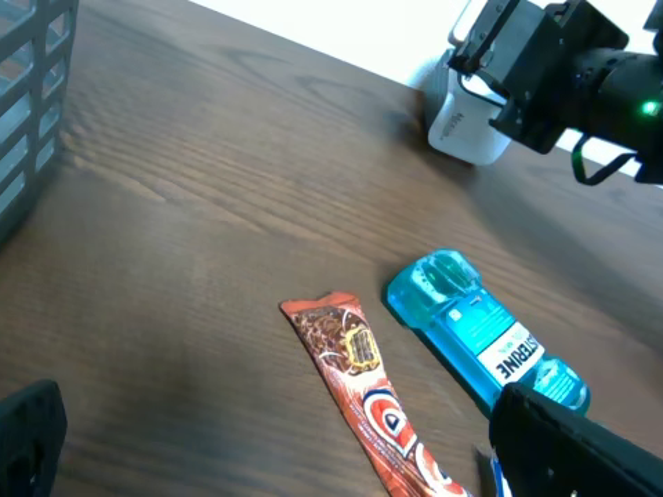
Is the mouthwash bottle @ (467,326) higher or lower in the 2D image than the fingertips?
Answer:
higher
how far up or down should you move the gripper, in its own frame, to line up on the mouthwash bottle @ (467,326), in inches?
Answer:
3.8 in down
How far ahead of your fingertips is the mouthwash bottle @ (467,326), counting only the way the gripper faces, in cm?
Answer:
16.4 cm
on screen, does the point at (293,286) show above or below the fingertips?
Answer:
above
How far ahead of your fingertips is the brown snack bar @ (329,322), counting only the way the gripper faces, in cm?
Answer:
15.0 cm
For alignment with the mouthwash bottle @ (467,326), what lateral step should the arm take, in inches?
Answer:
4.9 in right
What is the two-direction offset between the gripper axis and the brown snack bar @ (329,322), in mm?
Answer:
33 mm right / 84 mm down
